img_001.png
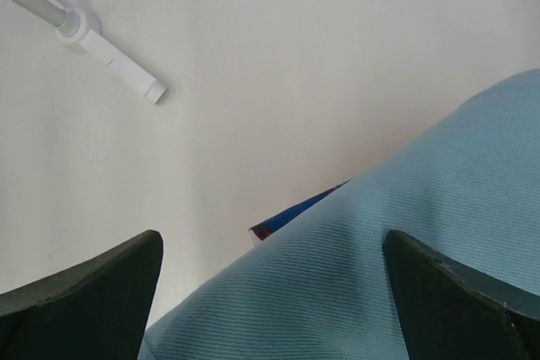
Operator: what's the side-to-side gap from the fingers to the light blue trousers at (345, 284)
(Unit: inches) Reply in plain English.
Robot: Just about 1.1 inches to the right.
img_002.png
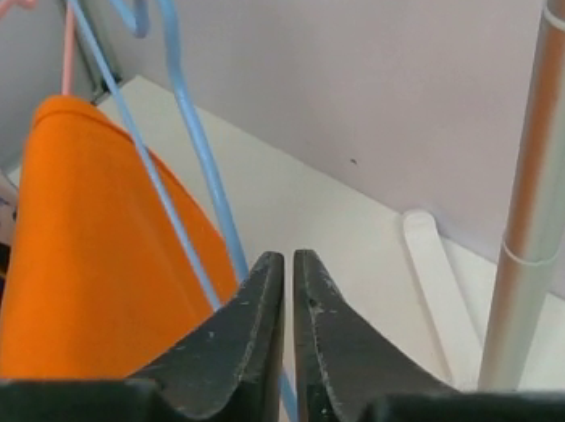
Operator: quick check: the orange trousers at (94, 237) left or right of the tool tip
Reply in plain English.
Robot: From what I can see, left.
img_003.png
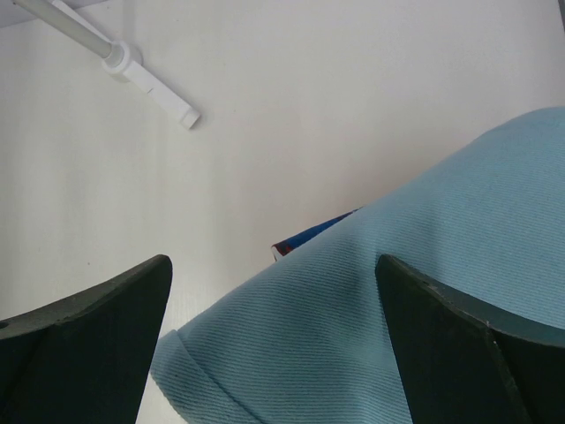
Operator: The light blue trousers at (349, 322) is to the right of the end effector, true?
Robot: Yep.
